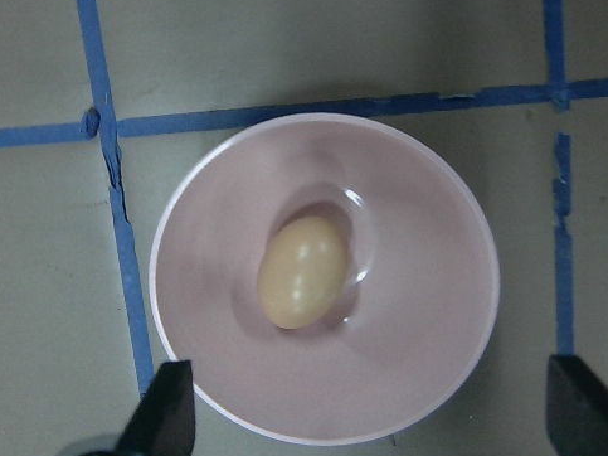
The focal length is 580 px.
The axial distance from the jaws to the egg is 0.104 m.
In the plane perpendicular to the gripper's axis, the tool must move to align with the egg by 0.019 m left and 0.002 m up.
